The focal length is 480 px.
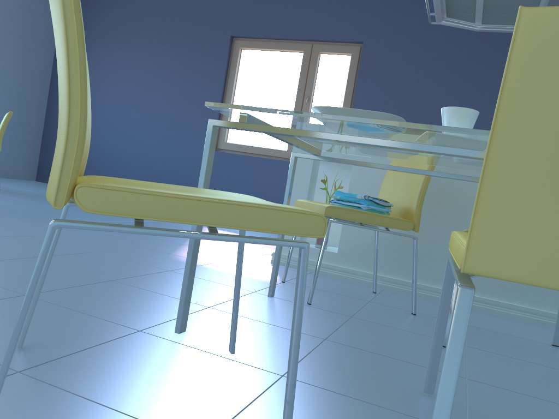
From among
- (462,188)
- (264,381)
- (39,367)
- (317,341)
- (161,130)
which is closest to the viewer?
(39,367)

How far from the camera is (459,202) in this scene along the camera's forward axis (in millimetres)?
2339

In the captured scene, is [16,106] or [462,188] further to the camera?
[16,106]

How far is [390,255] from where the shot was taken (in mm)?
2451

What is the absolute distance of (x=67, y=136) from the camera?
661 millimetres

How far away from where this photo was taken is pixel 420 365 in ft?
4.31

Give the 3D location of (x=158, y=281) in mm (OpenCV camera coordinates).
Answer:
(-446, 266, 1778)

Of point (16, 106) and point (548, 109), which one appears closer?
point (548, 109)

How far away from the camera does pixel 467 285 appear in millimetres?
710

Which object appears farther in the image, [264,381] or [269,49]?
[269,49]

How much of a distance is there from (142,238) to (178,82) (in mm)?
3160

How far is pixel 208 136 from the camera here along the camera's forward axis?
1.22 metres

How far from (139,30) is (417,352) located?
538 cm

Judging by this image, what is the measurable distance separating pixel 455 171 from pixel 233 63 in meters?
3.54

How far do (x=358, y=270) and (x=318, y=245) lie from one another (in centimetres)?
25

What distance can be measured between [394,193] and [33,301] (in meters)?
1.55

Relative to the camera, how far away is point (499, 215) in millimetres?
686

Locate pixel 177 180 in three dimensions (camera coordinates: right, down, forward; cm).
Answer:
(-115, -32, 547)

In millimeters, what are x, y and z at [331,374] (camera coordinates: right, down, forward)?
(122, 387, 1134)

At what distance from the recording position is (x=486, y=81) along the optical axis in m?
4.35

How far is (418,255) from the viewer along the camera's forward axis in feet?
7.88

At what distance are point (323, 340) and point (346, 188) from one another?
1.62 metres

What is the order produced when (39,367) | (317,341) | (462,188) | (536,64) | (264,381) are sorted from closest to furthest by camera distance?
1. (536,64)
2. (39,367)
3. (264,381)
4. (317,341)
5. (462,188)
